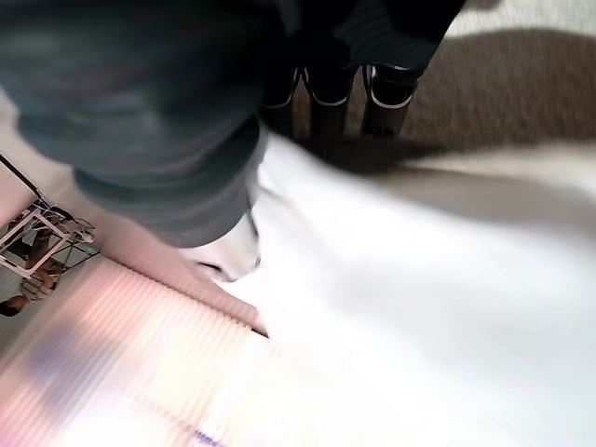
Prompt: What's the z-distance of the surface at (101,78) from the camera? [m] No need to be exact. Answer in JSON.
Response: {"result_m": 0.09}

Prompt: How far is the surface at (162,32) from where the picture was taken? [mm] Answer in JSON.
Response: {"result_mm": 95}

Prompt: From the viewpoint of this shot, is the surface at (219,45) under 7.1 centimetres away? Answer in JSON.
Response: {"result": false}

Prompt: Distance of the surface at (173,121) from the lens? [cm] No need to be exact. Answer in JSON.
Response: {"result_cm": 11}

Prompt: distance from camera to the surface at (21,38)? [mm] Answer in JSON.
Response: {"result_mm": 85}

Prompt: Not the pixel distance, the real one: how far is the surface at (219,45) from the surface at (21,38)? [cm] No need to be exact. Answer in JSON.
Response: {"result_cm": 6}

